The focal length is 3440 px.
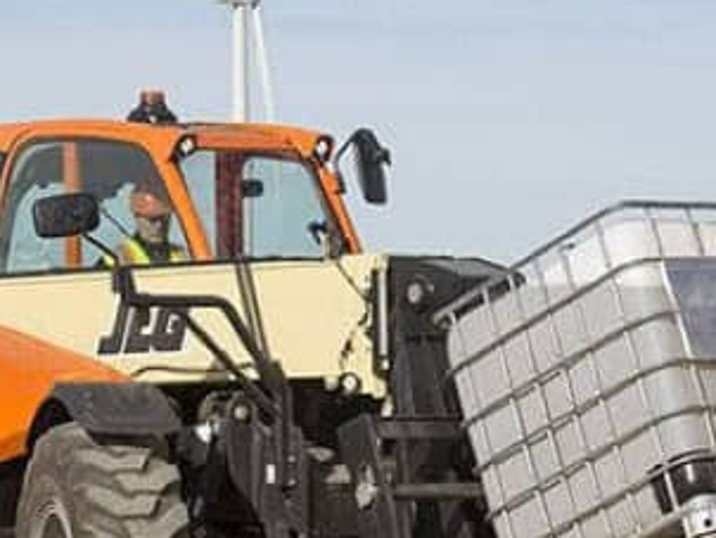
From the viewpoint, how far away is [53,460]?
45.0ft

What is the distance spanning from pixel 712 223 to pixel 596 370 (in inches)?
29.0

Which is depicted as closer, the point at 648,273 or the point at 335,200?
the point at 648,273

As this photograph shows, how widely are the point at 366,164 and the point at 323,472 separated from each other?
6.83 feet

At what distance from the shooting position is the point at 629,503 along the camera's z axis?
41.3 feet

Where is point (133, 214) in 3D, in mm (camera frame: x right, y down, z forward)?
(-974, -237, 14945)

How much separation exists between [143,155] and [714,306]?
3.31 m

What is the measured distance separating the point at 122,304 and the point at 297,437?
1020 mm

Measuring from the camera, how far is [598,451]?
41.8 ft

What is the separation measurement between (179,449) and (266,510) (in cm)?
67

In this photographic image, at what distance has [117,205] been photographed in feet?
49.6

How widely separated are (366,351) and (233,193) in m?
1.68

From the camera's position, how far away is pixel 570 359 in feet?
42.3

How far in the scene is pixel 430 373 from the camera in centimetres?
1376

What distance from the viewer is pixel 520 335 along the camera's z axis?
13.2 meters

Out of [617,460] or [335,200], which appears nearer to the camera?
[617,460]

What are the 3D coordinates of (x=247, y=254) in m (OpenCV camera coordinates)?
(-0.49, -0.06, 15.13)

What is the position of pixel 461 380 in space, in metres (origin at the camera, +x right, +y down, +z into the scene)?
(0.40, 0.44, 13.45)

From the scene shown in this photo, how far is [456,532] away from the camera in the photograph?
13702mm

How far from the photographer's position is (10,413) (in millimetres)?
14158
